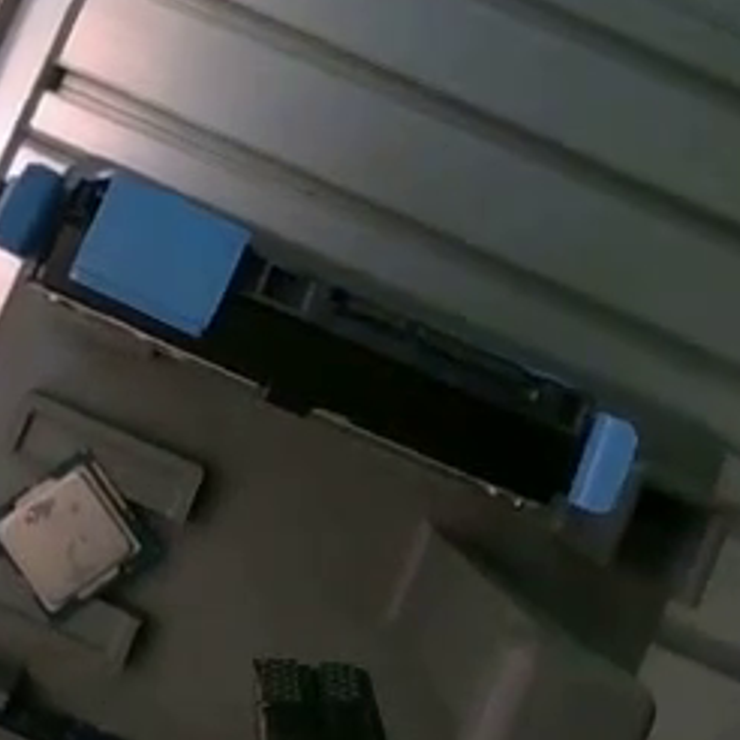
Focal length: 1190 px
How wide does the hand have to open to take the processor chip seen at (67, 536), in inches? 1.4
